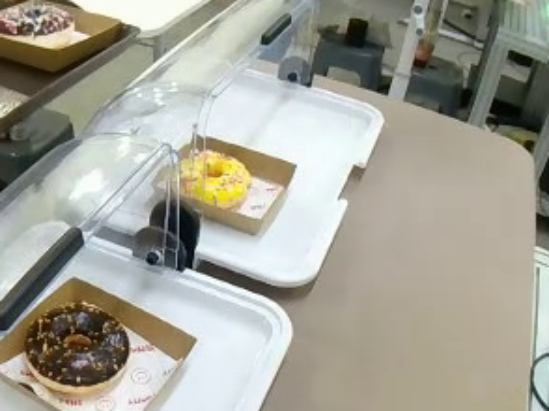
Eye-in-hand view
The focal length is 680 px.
Is the chocolate donut at (75,348) more than 7 inches in width? -> Nope.
